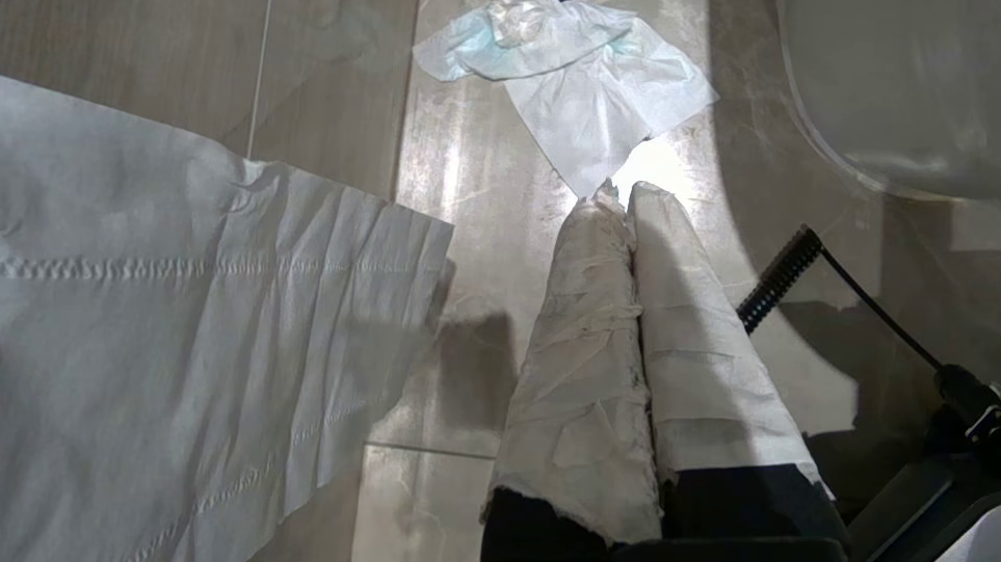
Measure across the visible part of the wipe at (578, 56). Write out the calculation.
Physical size ≈ 13.6 cm
Edges: (525, 123), (618, 9)
Size in pixels = √((618 - 525)² + (123 - 9)²) = 147 px
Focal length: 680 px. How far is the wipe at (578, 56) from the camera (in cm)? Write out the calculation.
Depth = focal length · physical size / size in pixels = 680 · 13.6 / 147 = 62.9 cm
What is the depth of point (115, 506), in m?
0.12
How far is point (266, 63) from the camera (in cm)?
36.6
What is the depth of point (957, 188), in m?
0.54
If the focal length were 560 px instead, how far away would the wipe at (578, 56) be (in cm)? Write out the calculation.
Depth = focal length · physical size / size in pixels = 560 · 13.6 / 147 = 51.8 cm
